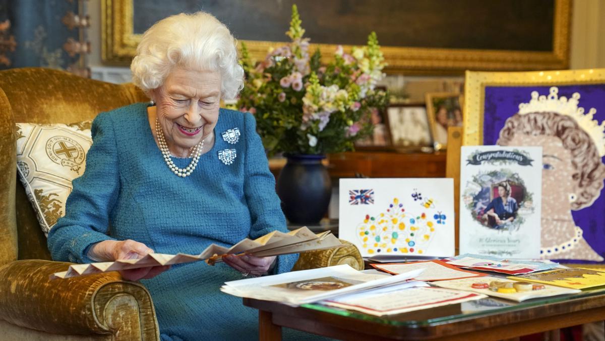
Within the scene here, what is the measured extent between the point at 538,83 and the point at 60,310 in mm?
1695

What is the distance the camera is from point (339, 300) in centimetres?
127

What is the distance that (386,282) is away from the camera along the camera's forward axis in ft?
4.48

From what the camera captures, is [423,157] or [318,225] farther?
[423,157]

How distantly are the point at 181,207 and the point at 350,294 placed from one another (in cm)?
70

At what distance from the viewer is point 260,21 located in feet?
13.5

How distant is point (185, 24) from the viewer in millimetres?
1869

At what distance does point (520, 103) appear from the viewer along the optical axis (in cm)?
243

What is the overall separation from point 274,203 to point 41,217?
27.8 inches

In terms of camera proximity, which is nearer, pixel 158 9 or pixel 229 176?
pixel 229 176

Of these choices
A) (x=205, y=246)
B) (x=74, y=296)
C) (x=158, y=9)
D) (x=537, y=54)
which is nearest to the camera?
(x=74, y=296)

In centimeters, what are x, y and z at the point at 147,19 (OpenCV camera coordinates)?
(-83, -81, 386)

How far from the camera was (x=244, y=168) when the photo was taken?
199 centimetres

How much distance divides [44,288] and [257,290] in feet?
1.92

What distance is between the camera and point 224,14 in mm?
4035

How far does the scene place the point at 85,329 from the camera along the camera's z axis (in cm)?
154

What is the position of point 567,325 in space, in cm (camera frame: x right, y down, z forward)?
(52, 30, 141)

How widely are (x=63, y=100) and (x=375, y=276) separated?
1.40 m

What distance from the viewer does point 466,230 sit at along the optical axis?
2.16 m

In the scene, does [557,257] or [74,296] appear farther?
[557,257]

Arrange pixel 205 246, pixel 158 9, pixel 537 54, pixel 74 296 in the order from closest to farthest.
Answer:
1. pixel 74 296
2. pixel 205 246
3. pixel 158 9
4. pixel 537 54

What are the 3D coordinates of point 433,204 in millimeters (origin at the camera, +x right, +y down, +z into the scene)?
(386, 101, 2121)

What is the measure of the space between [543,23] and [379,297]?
4.03 meters
